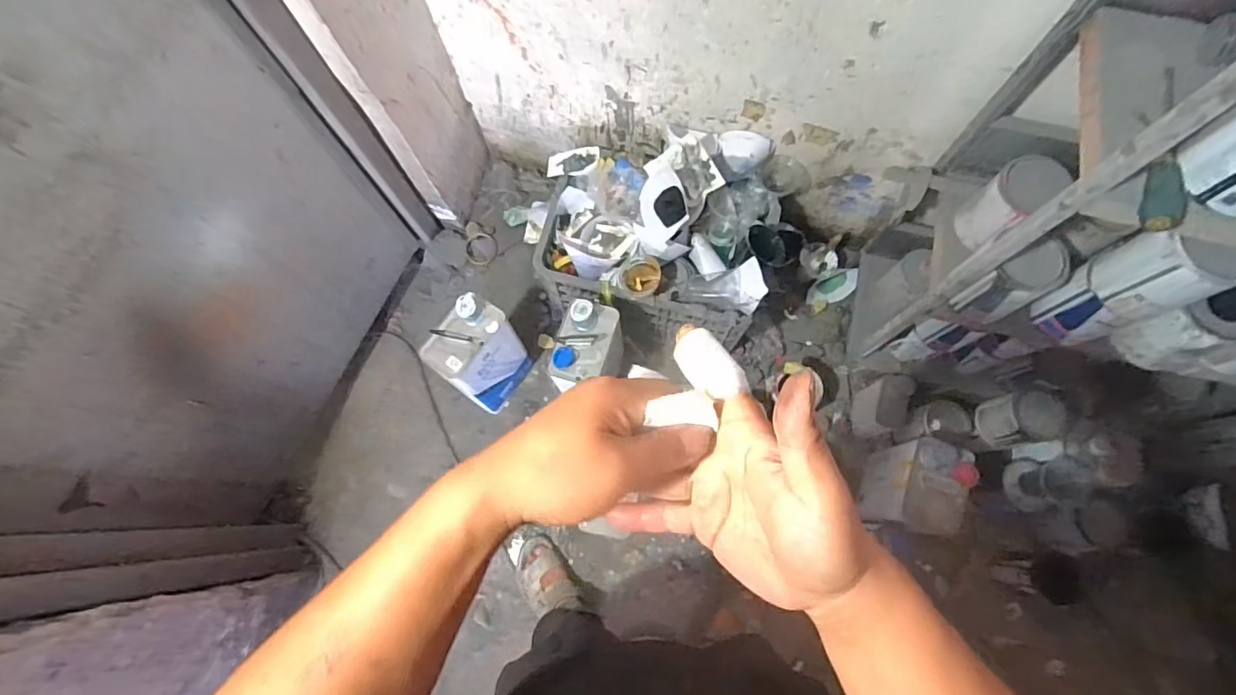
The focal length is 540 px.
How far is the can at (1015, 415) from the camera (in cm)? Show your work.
Opposite edges: (973, 425), (1067, 410)
Real size ≈ 20.0 cm
Apparent size = √((1067 - 973)² + (425 - 410)²) = 95 px
Depth = focal length × real size / apparent size = 540 × 20.0 / 95 = 113.7 cm
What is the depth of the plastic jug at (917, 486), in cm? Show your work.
Opposite edges: (859, 484), (977, 484)
Real size ≈ 24.7 cm
Apparent size = 977 - 859 = 118 px
Depth = focal length × real size / apparent size = 540 × 24.7 / 118 = 113.0 cm
